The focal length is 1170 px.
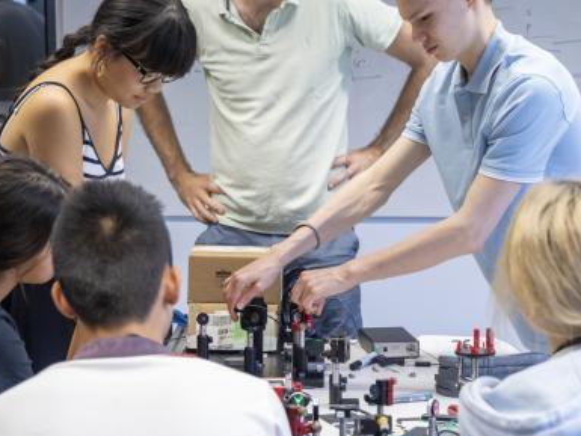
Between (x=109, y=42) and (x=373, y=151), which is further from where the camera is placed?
(x=373, y=151)

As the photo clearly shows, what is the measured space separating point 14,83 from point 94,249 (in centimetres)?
275

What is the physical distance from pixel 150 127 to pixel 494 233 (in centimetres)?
155

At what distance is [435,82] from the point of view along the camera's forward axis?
2.92 metres

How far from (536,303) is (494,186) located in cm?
120

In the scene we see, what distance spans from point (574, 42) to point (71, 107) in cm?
243

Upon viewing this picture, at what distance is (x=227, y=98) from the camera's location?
3.66 meters

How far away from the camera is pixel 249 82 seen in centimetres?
361

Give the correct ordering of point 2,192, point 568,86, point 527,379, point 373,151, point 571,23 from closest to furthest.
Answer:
point 527,379, point 2,192, point 568,86, point 373,151, point 571,23

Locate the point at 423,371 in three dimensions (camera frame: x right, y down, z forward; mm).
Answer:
(326, 377, 2856)

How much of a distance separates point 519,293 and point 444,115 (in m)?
1.42

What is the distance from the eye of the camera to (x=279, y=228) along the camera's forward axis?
3.60m

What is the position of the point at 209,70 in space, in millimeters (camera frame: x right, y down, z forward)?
(-255, -464, 3681)

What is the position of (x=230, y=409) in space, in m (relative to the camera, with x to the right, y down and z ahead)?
(-0.07, 0.24, 1.46)

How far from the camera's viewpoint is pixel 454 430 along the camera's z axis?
7.81ft

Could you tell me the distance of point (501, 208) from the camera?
268 centimetres

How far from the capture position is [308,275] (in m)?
2.77

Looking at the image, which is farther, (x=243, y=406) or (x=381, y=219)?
(x=381, y=219)

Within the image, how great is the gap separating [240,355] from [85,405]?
1.57m

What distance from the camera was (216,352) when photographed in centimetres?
301

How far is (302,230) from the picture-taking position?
293 centimetres

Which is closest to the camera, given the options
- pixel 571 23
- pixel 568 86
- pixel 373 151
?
pixel 568 86

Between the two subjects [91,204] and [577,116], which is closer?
[91,204]
